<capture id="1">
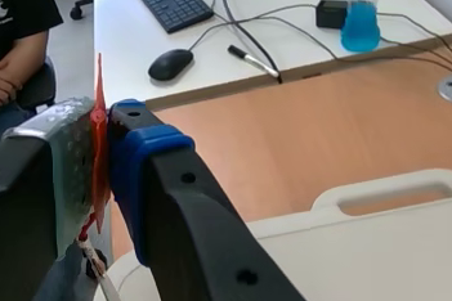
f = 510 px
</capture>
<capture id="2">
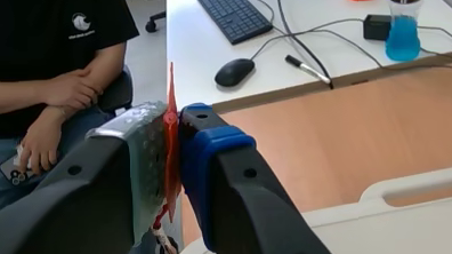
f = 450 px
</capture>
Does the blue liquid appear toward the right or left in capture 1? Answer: right
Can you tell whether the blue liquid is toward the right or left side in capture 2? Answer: right
